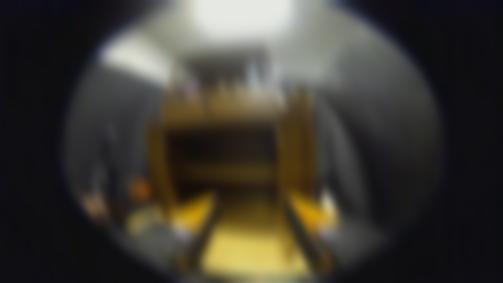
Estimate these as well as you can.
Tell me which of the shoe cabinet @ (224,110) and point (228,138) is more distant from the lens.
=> point (228,138)
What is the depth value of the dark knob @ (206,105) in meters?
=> 0.453
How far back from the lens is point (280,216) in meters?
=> 0.428
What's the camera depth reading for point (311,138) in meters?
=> 0.161
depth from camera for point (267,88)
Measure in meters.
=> 0.454
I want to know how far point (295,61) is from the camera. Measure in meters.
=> 1.345
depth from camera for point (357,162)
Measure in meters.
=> 0.674
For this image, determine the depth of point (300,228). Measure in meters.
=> 0.075
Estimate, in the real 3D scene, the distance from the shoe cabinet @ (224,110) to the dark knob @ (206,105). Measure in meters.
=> 0.077
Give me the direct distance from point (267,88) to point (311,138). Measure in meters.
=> 0.378
